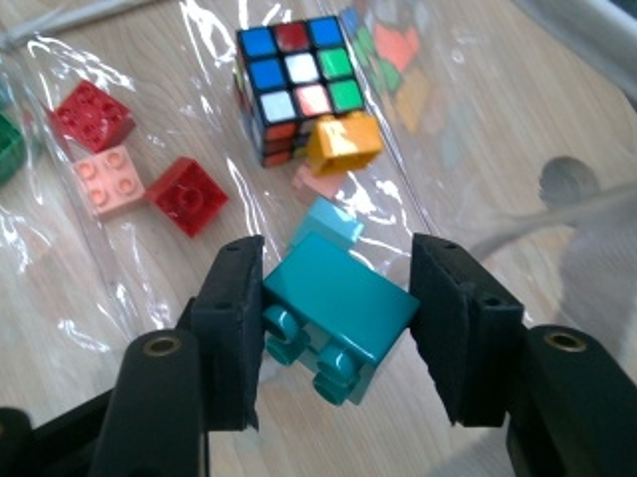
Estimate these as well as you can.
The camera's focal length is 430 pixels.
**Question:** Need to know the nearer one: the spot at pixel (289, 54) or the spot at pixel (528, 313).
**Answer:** spot at pixel (289, 54)

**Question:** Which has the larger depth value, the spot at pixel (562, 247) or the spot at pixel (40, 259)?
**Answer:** spot at pixel (562, 247)

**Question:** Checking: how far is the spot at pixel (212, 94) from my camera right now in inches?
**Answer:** 10.6

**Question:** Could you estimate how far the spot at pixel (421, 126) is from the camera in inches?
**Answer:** 11.8

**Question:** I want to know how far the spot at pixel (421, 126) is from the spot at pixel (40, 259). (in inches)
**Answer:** 9.8

